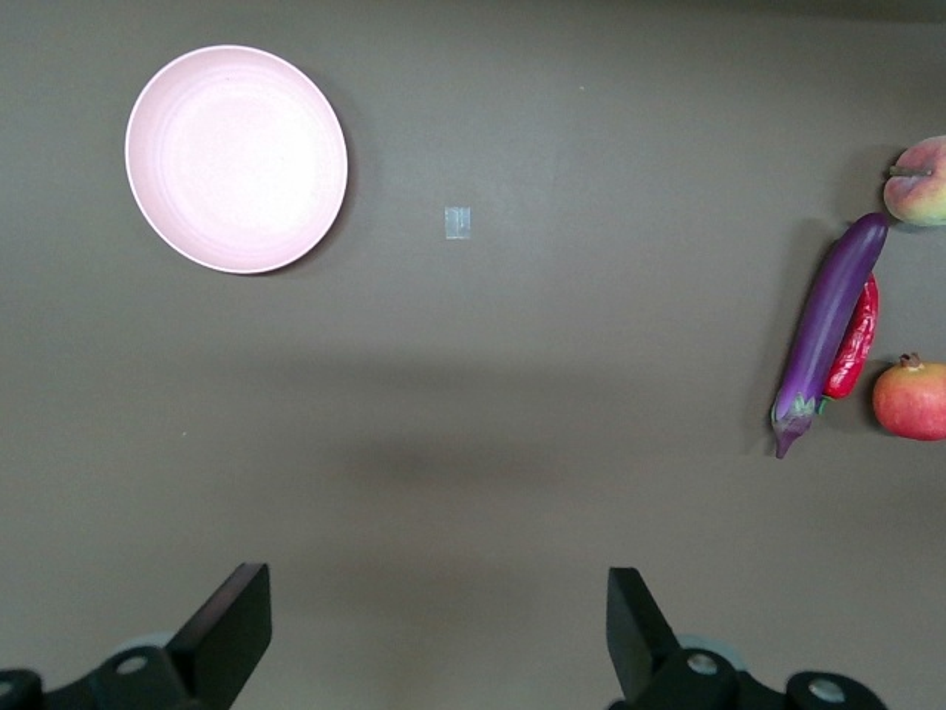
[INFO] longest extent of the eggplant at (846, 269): 24 cm
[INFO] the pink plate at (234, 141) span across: 20 cm
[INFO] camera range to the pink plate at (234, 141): 53 cm
